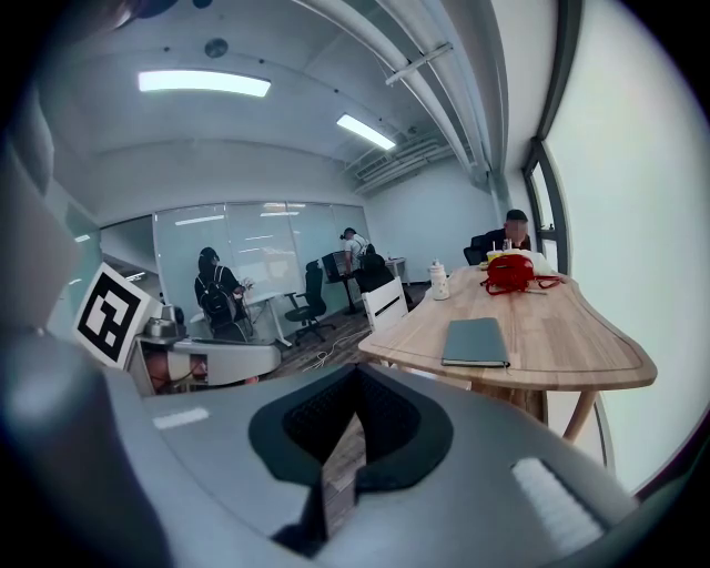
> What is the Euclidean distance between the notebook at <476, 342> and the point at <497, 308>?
0.25 m.
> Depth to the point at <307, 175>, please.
3.13 m.
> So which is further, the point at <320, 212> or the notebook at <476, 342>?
The point at <320, 212>.
